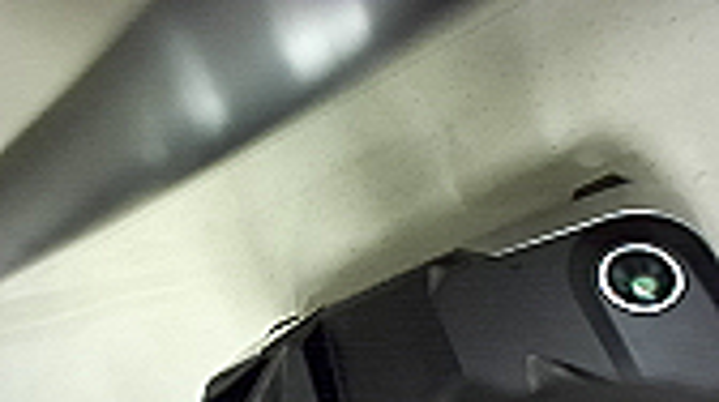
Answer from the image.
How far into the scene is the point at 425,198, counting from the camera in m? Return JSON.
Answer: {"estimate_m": 0.704}
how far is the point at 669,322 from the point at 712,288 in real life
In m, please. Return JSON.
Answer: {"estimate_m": 0.039}
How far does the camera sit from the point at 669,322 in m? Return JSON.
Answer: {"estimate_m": 0.303}
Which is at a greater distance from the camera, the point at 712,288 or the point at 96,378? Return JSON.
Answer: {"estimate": "point at 96,378"}
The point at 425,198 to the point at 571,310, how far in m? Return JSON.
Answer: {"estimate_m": 0.385}
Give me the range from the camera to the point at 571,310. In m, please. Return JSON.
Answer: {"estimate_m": 0.338}
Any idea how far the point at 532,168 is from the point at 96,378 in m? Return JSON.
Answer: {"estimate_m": 1.476}
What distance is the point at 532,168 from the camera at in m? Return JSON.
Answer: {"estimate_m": 0.622}
